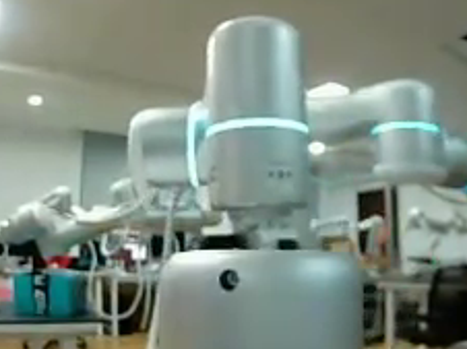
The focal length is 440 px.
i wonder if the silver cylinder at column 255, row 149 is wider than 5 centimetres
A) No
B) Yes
B
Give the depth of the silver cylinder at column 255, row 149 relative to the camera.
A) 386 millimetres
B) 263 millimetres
A
